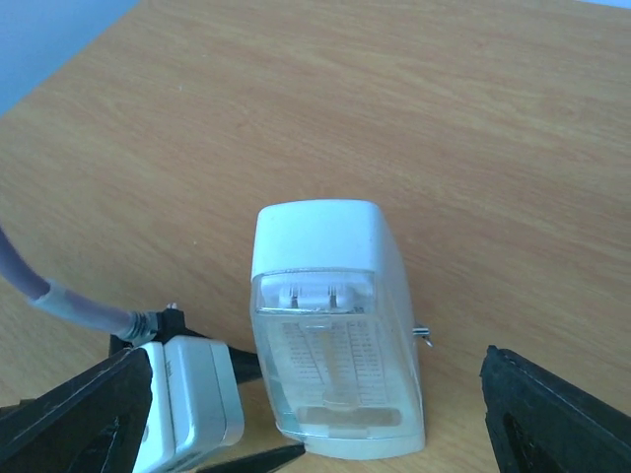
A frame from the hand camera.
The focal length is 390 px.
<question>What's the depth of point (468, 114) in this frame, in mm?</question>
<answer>382</answer>
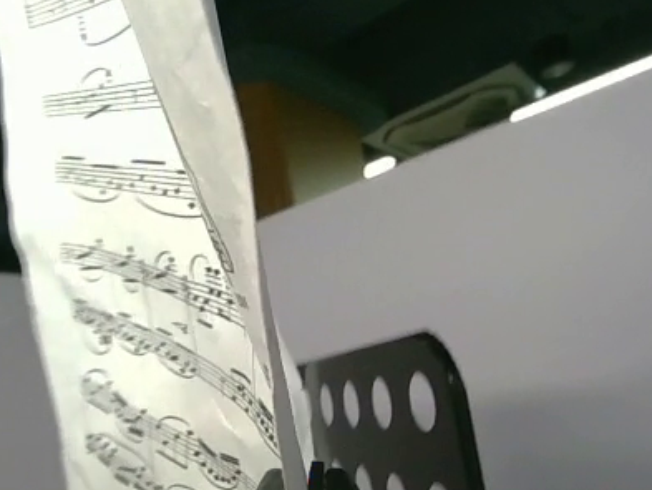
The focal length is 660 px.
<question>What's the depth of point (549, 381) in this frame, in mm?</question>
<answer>709</answer>
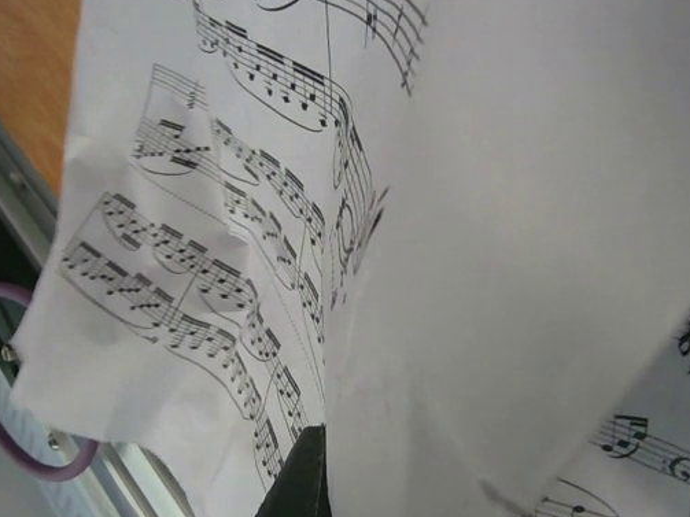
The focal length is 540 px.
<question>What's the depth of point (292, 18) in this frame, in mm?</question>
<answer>136</answer>
